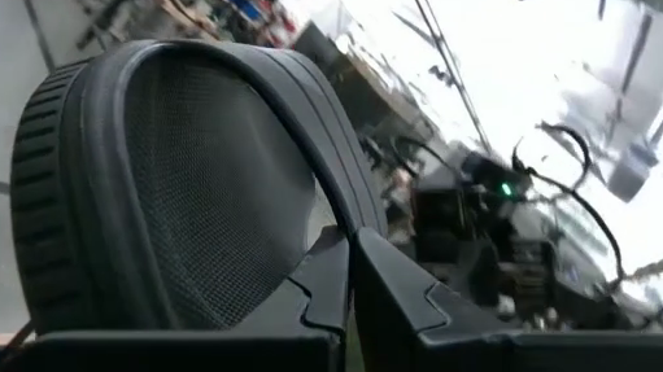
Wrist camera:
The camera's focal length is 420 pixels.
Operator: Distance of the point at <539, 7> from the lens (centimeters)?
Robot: 393.9 cm
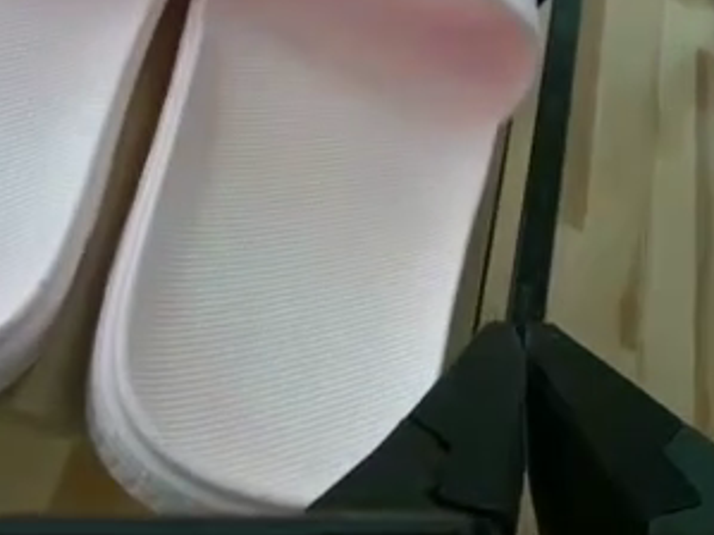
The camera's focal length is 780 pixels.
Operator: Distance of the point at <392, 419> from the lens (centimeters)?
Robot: 17.7 cm
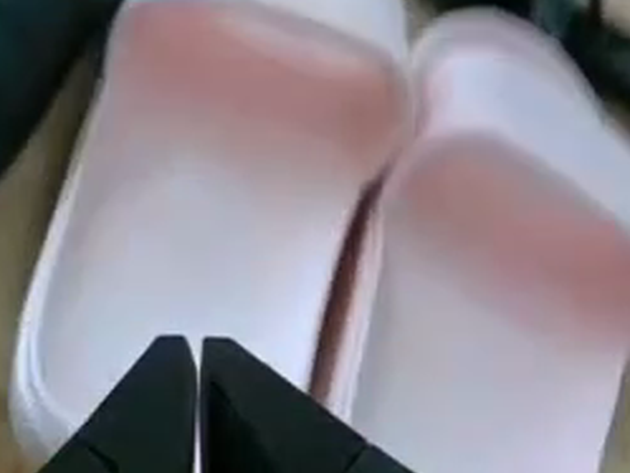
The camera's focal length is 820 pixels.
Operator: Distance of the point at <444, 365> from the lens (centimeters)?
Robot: 24.9 cm
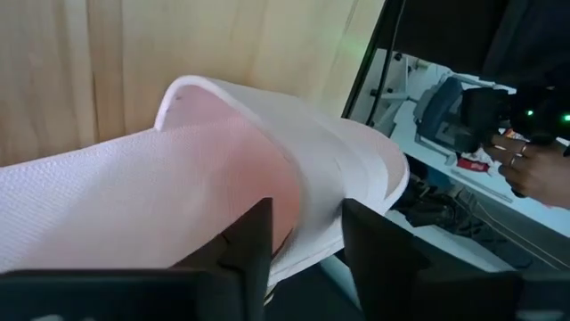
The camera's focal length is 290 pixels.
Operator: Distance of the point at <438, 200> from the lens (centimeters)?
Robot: 48.5 cm
